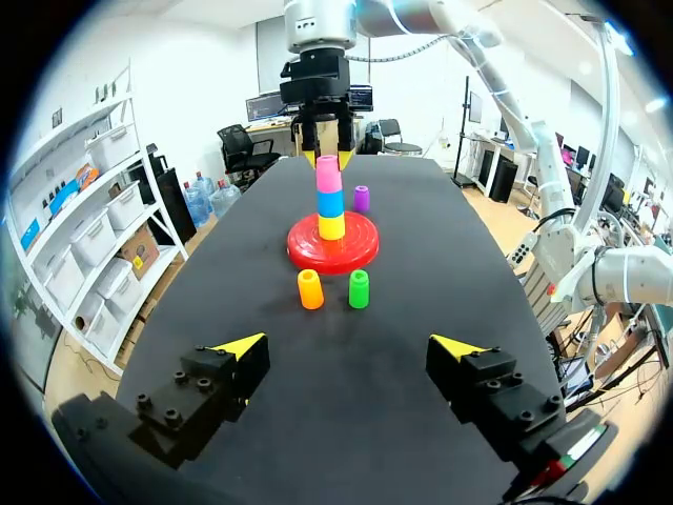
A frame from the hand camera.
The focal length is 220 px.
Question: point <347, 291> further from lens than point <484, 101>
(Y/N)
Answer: N

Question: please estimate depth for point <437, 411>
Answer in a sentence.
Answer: The distance between the lens and point <437, 411> is 7.4 inches.

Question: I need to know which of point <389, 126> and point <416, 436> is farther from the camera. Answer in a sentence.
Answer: When point <389, 126> and point <416, 436> are compared by camera distance, the farther is point <389, 126>.

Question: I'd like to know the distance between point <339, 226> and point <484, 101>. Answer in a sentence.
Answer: The straight-line distance between point <339, 226> and point <484, 101> is 142.9 inches.

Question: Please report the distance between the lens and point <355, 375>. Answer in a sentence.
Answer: In camera coordinates, point <355, 375> has a depth of 9.2 inches.

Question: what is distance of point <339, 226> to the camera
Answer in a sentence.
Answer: In camera coordinates, point <339, 226> has a depth of 15.0 inches.

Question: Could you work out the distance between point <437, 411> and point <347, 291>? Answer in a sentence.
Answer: The distance separating point <437, 411> and point <347, 291> is roughly 8.4 inches.

